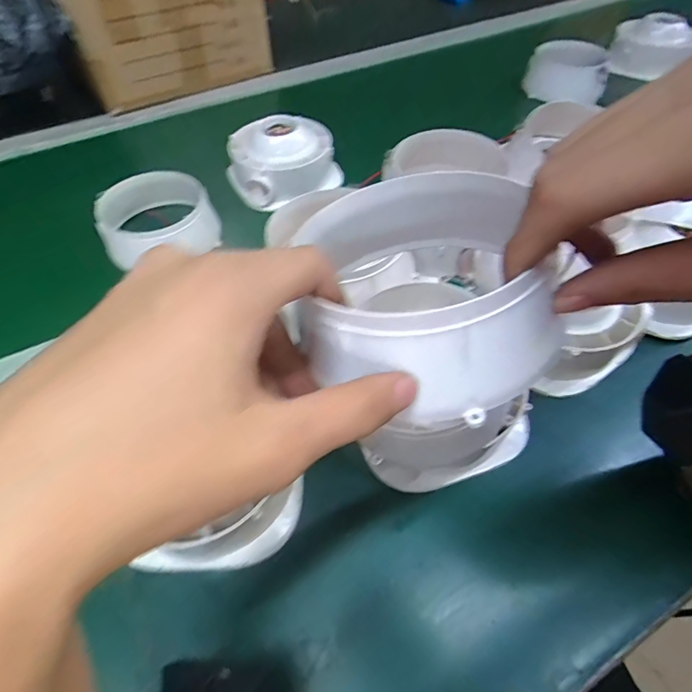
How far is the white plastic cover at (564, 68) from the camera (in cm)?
70.0
